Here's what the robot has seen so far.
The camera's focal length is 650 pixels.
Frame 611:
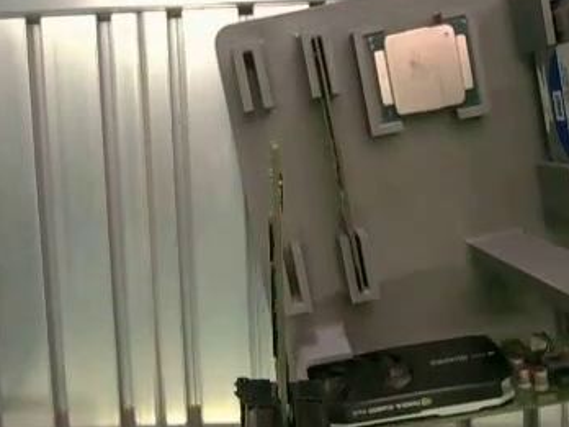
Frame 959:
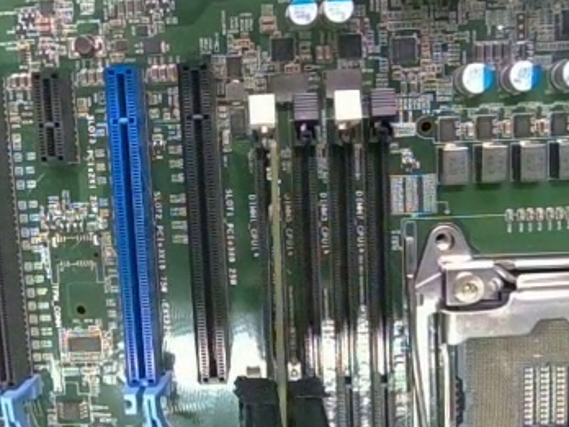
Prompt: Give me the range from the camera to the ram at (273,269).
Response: Close to 182 mm.

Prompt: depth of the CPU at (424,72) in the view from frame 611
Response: Maybe 340 mm.

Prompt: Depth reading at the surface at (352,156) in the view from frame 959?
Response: 182 mm, roughly.

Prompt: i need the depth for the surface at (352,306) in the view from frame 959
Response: Approximately 188 mm.

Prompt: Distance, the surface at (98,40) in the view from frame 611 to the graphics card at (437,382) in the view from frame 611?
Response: Around 254 mm, point to point.

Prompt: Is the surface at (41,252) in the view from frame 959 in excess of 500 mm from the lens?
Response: no

